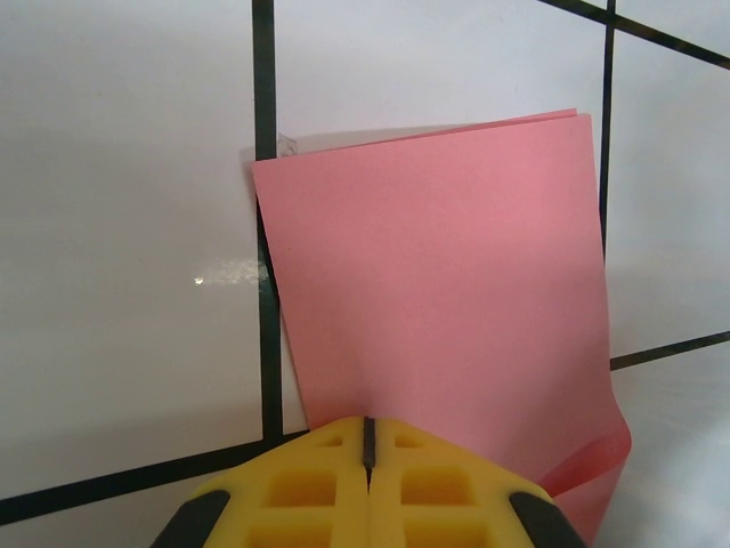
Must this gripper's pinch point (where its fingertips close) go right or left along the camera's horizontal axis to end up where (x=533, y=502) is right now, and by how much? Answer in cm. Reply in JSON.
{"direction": "right", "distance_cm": 2.2}

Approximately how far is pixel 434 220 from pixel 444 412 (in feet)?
0.145

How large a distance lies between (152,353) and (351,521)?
0.042 m

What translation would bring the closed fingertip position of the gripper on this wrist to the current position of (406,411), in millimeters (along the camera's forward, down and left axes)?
(6, -5, -8)

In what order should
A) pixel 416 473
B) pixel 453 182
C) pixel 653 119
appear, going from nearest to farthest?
1. pixel 416 473
2. pixel 453 182
3. pixel 653 119

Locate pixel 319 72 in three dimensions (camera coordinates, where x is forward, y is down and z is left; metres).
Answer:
(0.085, -0.039, 0.008)

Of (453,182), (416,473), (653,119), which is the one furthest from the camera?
(653,119)

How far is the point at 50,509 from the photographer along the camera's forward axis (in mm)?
69

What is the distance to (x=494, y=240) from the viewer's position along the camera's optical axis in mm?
110

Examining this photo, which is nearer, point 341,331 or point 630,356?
point 341,331

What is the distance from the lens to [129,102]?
7.0 centimetres

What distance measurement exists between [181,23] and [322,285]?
1.98 inches

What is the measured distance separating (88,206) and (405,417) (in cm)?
7.3

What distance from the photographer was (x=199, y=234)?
7.7 cm

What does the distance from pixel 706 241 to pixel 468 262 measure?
11.4 cm

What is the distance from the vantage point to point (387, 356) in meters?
0.096

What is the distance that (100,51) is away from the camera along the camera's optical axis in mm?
68

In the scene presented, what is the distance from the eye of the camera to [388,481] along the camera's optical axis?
67 mm

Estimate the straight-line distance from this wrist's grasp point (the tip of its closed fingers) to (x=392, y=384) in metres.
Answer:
0.013

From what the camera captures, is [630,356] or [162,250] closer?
[162,250]

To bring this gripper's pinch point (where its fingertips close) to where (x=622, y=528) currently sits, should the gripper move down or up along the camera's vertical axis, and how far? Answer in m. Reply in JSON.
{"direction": "down", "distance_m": 0.050}

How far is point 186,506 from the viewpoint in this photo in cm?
6.2

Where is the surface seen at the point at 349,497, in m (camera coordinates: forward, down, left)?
(0.063, 0.031, 0.002)

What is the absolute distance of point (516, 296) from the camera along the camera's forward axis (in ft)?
0.374

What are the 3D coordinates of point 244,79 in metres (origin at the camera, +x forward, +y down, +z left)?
(0.078, -0.034, 0.021)

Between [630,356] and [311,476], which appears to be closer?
[311,476]

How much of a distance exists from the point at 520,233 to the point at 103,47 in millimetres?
95
